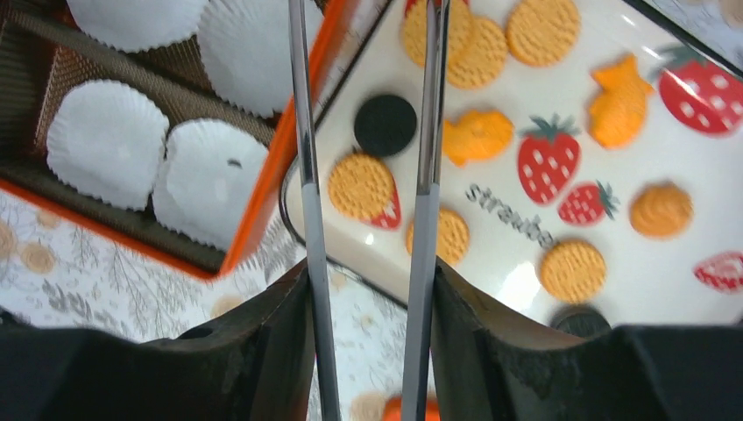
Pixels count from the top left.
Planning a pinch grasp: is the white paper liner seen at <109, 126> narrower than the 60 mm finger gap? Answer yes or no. No
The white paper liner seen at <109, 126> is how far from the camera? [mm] 290
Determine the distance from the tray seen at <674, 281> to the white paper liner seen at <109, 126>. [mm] 457
